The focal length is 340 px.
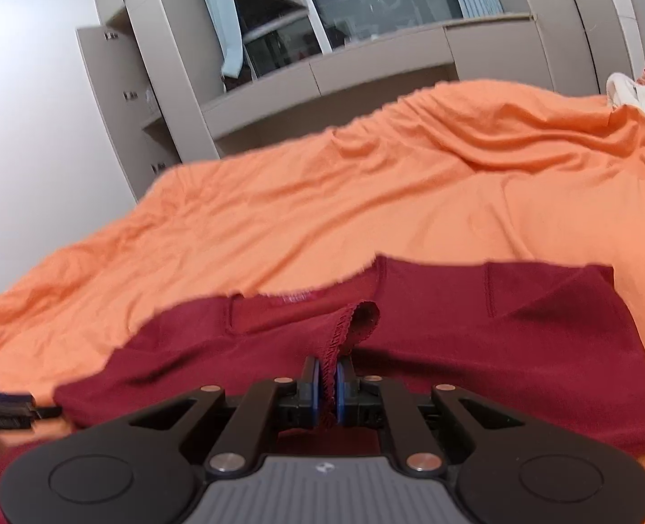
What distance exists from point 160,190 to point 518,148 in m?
1.162

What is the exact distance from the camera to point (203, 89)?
1750mm

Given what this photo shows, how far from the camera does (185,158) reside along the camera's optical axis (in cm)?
189.6

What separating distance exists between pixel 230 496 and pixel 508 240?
327 mm

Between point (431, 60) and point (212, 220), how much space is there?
1.228m

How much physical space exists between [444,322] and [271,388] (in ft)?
0.568

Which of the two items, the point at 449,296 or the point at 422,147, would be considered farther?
the point at 422,147

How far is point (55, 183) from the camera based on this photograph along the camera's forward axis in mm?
1367

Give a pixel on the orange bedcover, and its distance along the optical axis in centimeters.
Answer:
(368,206), 51.8 centimeters

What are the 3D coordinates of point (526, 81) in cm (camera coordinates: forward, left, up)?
(118.9, -94.2, 86.7)

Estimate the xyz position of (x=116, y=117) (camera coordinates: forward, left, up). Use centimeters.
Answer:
(172.5, 132.1, 95.7)

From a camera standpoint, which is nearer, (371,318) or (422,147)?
(371,318)

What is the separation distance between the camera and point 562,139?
0.450 metres

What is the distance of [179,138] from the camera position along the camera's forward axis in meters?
1.839

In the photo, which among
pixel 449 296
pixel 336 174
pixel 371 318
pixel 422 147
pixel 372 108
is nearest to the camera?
pixel 371 318

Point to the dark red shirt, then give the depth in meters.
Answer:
[503, 345], 0.178 meters

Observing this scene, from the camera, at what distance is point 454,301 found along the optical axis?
246mm

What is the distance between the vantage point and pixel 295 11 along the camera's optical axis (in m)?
1.864

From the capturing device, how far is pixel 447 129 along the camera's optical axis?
0.612 m
